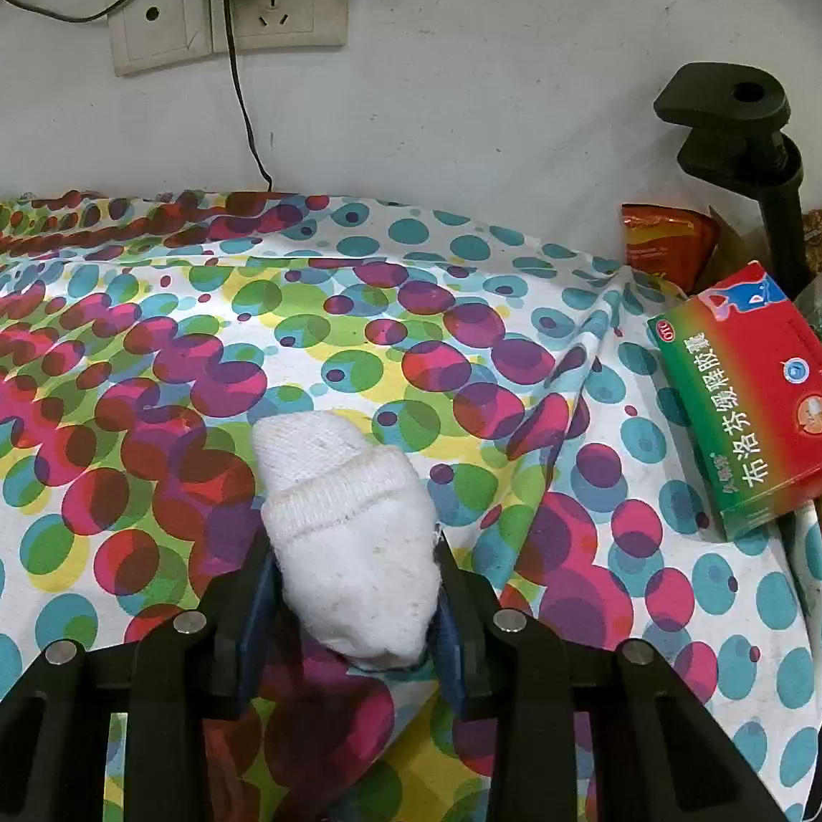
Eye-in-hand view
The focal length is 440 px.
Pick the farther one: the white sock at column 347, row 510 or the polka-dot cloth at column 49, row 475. the polka-dot cloth
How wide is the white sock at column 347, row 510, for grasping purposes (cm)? about 3.6 centimeters
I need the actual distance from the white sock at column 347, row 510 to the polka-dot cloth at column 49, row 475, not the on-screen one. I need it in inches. about 5.0 inches
